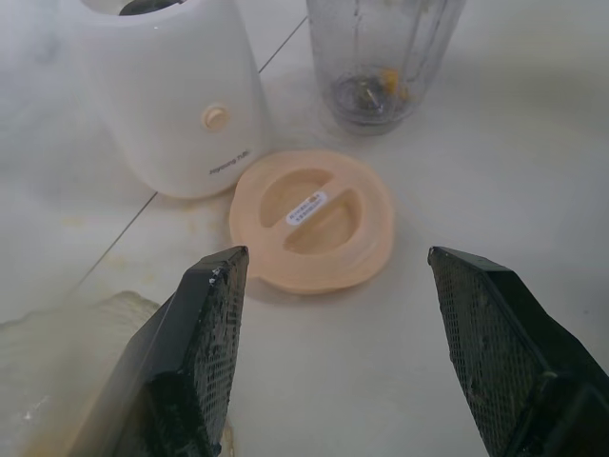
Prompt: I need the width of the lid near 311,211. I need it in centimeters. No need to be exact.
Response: 12 centimeters

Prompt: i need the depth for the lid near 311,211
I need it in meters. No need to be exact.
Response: 0.27 meters

